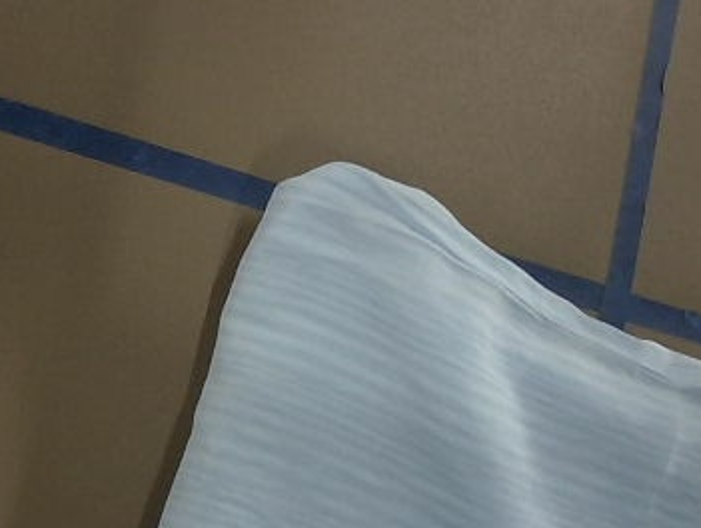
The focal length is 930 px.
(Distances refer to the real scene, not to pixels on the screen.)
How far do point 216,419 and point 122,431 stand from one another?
27 mm

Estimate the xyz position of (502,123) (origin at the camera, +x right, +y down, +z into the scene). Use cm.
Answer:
(5.0, -4.7, 31.3)

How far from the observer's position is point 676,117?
1.091ft

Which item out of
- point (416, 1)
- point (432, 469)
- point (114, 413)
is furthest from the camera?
point (416, 1)

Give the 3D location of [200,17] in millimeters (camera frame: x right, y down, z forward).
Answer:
(-47, -77, 290)

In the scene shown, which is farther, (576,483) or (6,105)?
(576,483)

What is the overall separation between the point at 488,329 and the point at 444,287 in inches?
0.77

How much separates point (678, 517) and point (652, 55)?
0.520ft

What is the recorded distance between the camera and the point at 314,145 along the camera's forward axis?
0.964 feet

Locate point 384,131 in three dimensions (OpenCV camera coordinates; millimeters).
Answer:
(11, -43, 300)

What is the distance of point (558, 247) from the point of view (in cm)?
31.2

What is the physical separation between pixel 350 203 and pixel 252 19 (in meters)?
0.07

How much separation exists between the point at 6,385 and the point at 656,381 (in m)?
0.21

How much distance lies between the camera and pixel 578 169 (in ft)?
1.04

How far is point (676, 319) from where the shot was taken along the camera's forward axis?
32.1 centimetres

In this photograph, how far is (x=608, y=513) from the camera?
1.000ft

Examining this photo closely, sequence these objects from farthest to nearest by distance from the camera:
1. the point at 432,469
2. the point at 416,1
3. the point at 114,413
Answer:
1. the point at 416,1
2. the point at 432,469
3. the point at 114,413

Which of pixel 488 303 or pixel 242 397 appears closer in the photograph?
pixel 242 397

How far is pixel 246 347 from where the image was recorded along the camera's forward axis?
0.909 ft

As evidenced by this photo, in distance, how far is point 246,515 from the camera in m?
0.27

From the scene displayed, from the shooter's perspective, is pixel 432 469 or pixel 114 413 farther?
pixel 432 469

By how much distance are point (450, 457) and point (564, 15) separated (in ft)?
0.51

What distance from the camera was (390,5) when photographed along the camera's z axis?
30.7 cm
